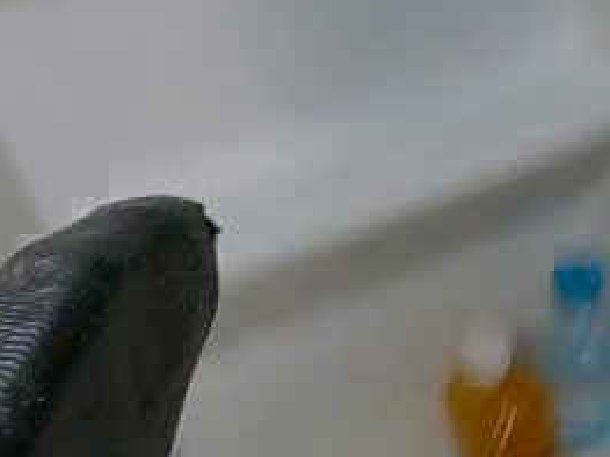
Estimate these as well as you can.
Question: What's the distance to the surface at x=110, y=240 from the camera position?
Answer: 8.4 cm

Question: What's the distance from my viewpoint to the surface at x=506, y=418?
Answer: 57.9 cm

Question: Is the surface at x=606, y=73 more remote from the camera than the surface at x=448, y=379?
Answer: no

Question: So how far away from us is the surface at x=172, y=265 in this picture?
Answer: 9.3 cm

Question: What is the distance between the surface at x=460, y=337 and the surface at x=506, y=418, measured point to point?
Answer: 5.8 cm

